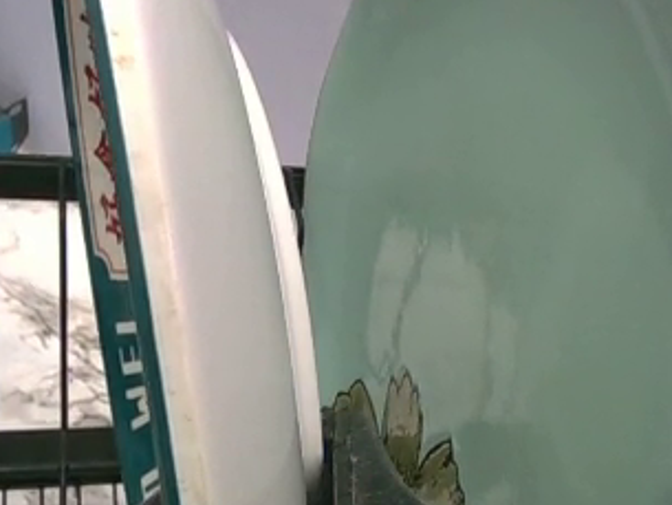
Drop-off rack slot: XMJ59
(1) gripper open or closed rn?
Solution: Can't tell, the jaws aren't clearly visible in this view.
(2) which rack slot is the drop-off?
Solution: XMJ59
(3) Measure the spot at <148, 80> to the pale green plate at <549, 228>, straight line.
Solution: ~3.8in.
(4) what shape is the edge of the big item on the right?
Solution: curved, like part of a circle
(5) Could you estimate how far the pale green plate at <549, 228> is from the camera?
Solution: ~6.0in.
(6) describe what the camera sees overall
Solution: A close-up of dishes standing on edge, with a big pale green plate on the right and white dish-like pieces to its left. A teal strip with red characters and white lettering runs down the left side. Dark bars and a pale, grey-marked surface show behind it.
